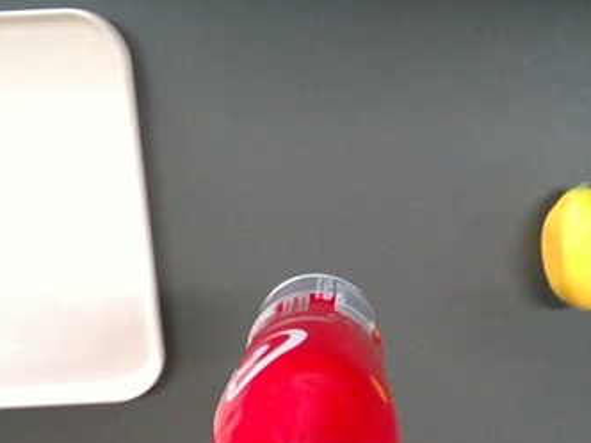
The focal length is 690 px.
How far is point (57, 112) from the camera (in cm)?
45.6
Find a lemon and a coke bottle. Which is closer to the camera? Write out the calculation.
Lemon: at (582, 232), depth: about 45.2 cm
Coke bottle: at (307, 440), depth: about 15.0 cm
Depths: 15.0 < 45.2
Closer: coke bottle
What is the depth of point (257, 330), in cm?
20.5
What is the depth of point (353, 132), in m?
0.469
